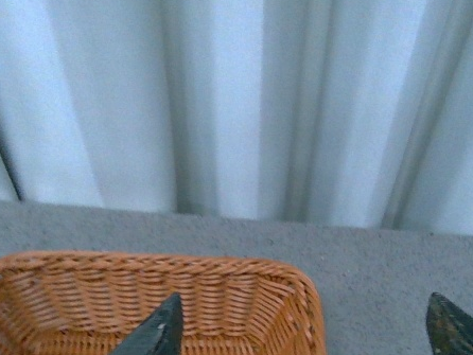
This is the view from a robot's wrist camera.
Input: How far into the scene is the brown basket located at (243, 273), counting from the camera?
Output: 31.1 centimeters.
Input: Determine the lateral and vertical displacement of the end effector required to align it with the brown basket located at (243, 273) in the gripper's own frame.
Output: Left 2.3 centimeters / down 12.7 centimeters.
